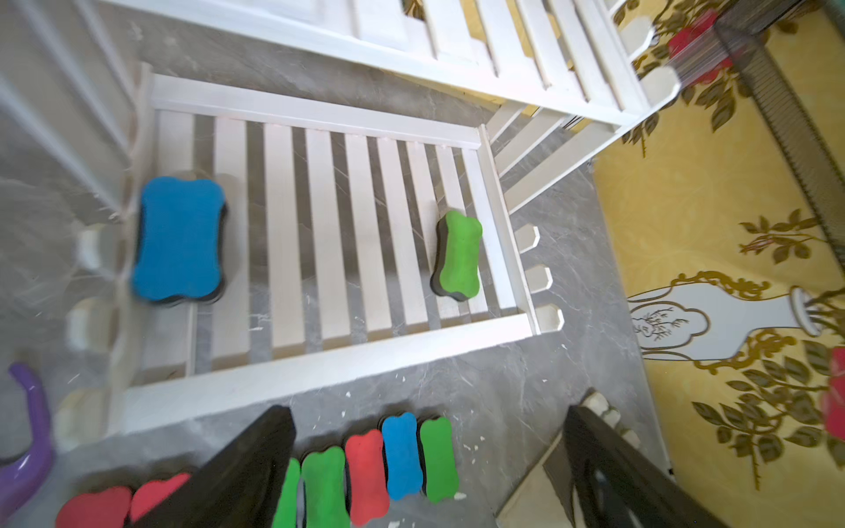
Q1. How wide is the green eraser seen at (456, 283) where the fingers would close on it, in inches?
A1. 1.4 in.

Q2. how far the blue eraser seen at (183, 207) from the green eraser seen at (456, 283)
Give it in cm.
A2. 18.6 cm.

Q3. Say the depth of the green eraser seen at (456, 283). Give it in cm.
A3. 23.6 cm.

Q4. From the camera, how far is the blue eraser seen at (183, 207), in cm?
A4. 17.5 cm.

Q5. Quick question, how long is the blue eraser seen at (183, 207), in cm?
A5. 6.9 cm.

